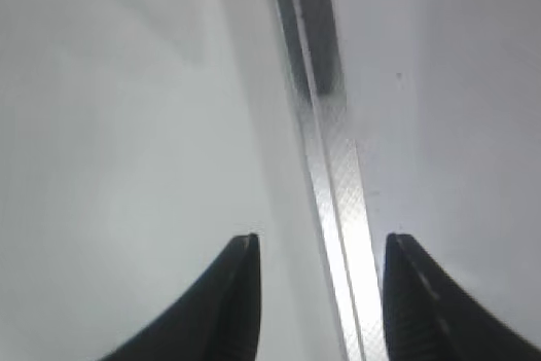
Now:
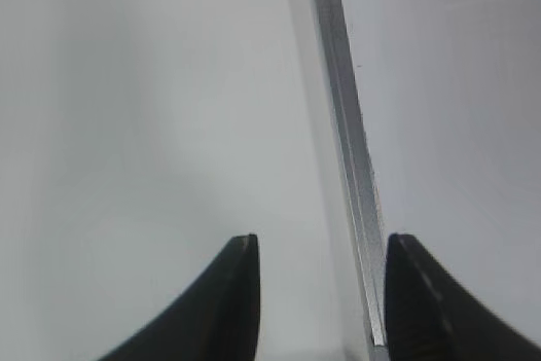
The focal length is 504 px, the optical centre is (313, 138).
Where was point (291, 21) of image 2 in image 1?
[249, 105]
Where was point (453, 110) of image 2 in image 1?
[533, 251]
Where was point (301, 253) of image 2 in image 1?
out of view
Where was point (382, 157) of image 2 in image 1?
hidden
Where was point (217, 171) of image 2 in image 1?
hidden
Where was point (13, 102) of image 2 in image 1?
out of view
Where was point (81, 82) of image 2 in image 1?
out of view
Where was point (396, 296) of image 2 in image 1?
on the gripper
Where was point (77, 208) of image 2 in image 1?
out of view
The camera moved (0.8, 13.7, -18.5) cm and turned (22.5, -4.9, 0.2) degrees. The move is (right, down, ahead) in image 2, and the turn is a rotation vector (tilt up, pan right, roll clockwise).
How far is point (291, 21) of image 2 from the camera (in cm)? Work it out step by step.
In image 1: (249, 105)
Lens distortion: small
Without the rotation = (249, 105) rotated by (-22.5, 4.9, -0.2) degrees = (291, 309)
Disparity in y = 309 - 21 = 288 px
Pixels from centre = 309 - 138 = 171 px
Depth = (focal length * move down - pixels from centre * move ahead) / disparity = (504 * 13.7 - 171 * (-18.5)) / 288 = (6904.8 - (-3163.5)) / 288 = 10068.3 / 288 = 35.0 cm
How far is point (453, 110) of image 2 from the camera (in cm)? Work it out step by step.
In image 1: (533, 251)
Lens distortion: small
Without the rotation = (533, 251) rotated by (-22.5, 4.9, -0.2) degrees = (639, 504)
Disparity in y = 504 - 110 = 394 px
Pixels from centre = 504 - 138 = 366 px
Depth = (focal length * move down - pixels from centre * move ahead) / disparity = (504 * 13.7 - 366 * (-18.5)) / 394 = (6904.8 - (-6771)) / 394 = 13675.8 / 394 = 34.7 cm
